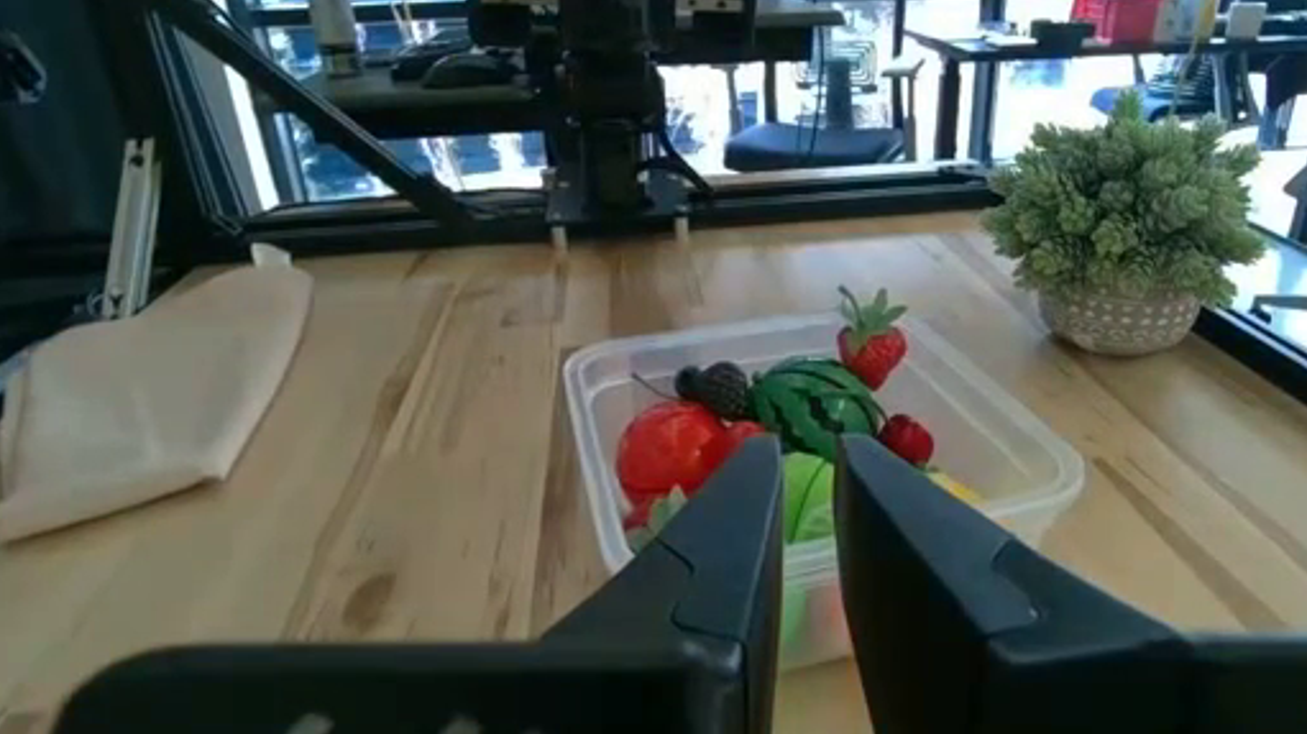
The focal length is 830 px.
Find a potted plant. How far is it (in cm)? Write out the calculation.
Pixel: (1119, 221)
Edge pixels: (1028, 286), (1238, 146)
Apparent size = √((1238 − 1028)² + (286 − 146)²) = 252 px
Actual size ≈ 14.0 cm
Distance from the camera = focal length × actual size ÷ apparent size = 830 × 14.0 ÷ 252 = 46.1 cm
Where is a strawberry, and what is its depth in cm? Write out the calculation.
Pixel: (868, 341)
Edge pixels: (840, 337), (904, 337)
Apparent size = 904 − 840 = 64 px
Actual size ≈ 3.1 cm
Distance from the camera = focal length × actual size ÷ apparent size = 830 × 3.1 ÷ 64 = 40.2 cm
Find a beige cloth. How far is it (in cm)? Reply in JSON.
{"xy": [141, 392], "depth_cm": 50.9}
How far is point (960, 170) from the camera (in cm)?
91.1
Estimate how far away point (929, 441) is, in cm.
38.4
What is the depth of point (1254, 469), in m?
0.42
